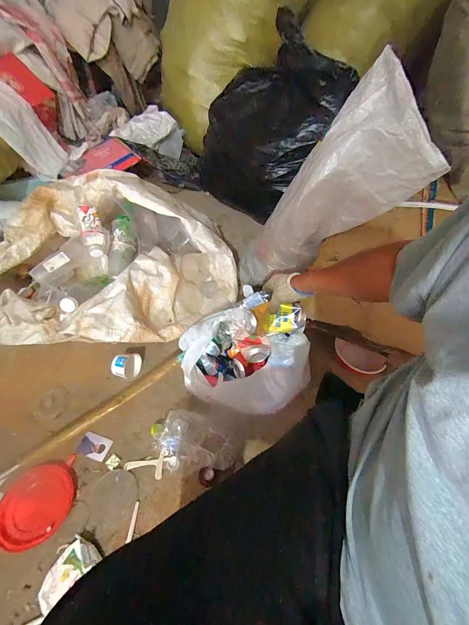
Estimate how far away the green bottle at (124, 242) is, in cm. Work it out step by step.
Endpoints: (123, 214), (115, 277)
Real size ≈ 19.9 cm
Size in pixels = √((123 - 115)² + (277 - 214)²) = 64 px
Focal length ≈ 260 px
Distance from the camera = focal length · real size / size in pixels = 260 · 19.9 / 64 = 80.8 cm
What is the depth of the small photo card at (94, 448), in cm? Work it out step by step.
Endpoints: (80, 441), (107, 452)
Real size ≈ 7.7 cm
Size in pixels = √((107 - 80)² + (452 - 441)²) = 29 px
Distance from the camera = focal length · real size / size in pixels = 260 · 7.7 / 29 = 69.0 cm
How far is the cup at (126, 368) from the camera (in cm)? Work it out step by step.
Endpoints: (110, 366), (141, 366)
Real size ≈ 9.4 cm
Size in pixels = 141 - 110 = 31 px
Distance from the camera = focal length · real size / size in pixels = 260 · 9.4 / 31 = 78.8 cm
